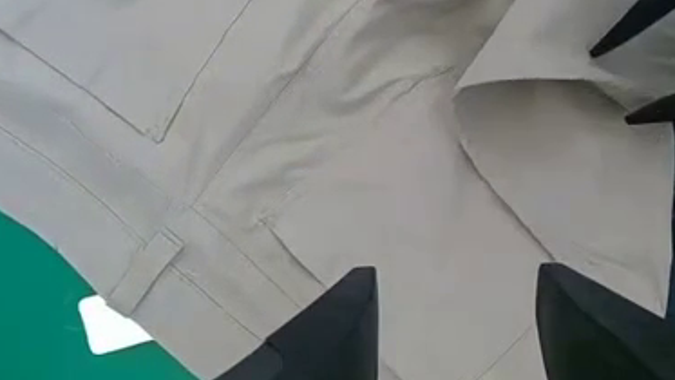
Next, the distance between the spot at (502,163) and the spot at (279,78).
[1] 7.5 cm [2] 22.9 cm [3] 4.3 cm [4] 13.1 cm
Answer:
4
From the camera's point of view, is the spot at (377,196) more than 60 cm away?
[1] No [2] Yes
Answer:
1
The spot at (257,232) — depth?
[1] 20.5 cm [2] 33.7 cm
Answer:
2
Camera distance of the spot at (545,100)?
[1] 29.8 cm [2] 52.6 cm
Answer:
1
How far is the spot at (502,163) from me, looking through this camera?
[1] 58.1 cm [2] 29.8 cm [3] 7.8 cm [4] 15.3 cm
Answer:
2
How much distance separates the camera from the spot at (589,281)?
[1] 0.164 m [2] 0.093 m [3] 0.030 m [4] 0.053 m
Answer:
2
